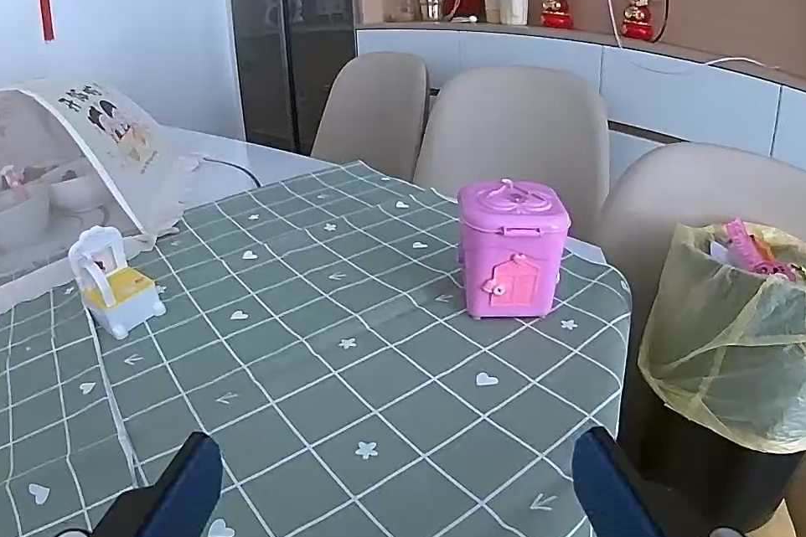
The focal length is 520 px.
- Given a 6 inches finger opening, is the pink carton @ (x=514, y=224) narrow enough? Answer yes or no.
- yes
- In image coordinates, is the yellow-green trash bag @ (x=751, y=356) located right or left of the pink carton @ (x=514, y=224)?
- right
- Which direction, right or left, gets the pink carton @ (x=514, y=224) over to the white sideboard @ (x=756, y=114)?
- right
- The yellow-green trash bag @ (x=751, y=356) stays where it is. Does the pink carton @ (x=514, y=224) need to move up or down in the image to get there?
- down
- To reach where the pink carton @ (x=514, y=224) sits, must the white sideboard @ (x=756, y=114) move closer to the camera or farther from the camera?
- closer
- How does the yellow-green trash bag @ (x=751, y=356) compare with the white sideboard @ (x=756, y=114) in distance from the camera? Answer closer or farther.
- closer
